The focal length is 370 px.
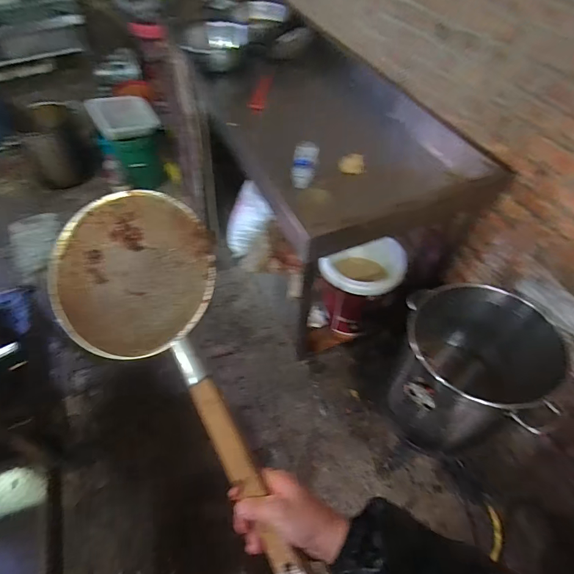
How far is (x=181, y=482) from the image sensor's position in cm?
146.4

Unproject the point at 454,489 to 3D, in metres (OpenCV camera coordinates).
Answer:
(0.582, 0.719, 1.277)

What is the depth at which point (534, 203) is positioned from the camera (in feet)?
4.10

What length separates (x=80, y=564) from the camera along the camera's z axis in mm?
1230

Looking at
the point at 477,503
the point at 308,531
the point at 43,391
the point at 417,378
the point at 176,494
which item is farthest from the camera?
the point at 43,391

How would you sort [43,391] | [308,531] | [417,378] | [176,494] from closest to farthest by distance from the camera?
[308,531] < [417,378] < [176,494] < [43,391]

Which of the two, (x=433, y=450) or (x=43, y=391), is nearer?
(x=433, y=450)

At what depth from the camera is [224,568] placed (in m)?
1.32

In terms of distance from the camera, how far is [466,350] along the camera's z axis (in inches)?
50.61

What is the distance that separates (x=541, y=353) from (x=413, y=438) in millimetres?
514

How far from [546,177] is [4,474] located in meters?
2.08

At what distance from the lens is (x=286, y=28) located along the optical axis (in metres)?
2.09

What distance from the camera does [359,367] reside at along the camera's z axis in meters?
1.67

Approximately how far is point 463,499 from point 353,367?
64.0 cm

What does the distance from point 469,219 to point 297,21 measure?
4.524ft

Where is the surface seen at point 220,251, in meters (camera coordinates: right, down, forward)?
(-0.425, -0.194, 2.309)

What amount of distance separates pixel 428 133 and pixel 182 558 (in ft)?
6.24

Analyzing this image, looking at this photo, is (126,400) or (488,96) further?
(126,400)

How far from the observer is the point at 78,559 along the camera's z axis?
4.050ft

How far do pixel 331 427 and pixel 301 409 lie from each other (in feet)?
0.50

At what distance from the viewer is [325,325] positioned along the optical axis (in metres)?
1.72

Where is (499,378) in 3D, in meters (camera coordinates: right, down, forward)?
(0.672, 0.307, 1.224)

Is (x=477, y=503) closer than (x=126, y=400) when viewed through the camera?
Yes
